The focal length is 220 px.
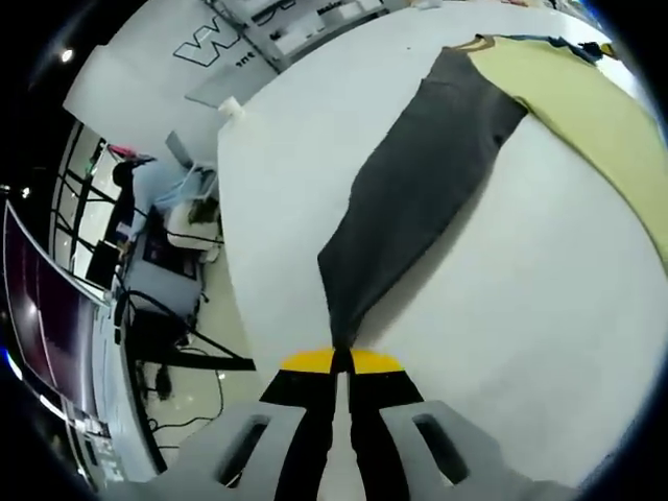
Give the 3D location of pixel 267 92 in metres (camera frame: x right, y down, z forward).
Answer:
(-0.244, -0.550, 0.600)

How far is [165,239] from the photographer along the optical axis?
149.7 centimetres

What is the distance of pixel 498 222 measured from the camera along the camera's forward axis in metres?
0.130

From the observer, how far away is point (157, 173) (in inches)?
45.63

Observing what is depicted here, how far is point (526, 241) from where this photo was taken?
0.114 metres

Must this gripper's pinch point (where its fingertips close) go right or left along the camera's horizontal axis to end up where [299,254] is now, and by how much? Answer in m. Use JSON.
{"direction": "left", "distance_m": 0.035}

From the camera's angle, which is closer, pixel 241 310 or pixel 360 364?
pixel 360 364

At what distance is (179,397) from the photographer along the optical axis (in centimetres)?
149.9

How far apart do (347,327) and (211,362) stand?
1.412 ft

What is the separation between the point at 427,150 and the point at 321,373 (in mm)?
168

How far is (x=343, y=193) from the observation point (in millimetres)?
215

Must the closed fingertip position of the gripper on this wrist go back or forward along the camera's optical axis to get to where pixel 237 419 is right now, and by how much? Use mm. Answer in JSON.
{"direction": "back", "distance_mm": 76}

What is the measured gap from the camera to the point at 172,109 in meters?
1.363

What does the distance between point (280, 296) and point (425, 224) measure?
0.483 ft

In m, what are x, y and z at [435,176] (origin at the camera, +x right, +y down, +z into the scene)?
(0.070, -0.053, 0.141)

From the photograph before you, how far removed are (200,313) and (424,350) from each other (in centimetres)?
205.1

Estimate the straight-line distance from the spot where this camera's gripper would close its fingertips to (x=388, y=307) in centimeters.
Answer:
4.9

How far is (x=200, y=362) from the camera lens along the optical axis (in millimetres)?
364

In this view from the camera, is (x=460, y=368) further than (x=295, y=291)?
No

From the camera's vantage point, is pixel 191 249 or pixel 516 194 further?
pixel 191 249

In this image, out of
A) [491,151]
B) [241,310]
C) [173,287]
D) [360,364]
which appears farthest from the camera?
[173,287]

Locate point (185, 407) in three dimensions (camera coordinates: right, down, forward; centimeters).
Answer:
(-152.8, 157.3, 139.2)

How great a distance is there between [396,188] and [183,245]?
1829 millimetres

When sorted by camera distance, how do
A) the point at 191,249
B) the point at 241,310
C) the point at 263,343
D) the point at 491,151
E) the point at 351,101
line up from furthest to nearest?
the point at 191,249 → the point at 351,101 → the point at 241,310 → the point at 263,343 → the point at 491,151

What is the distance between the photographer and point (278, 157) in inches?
12.57

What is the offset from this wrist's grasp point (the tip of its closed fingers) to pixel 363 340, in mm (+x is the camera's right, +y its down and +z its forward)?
(22, 15, 27)

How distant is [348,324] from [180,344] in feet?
7.425
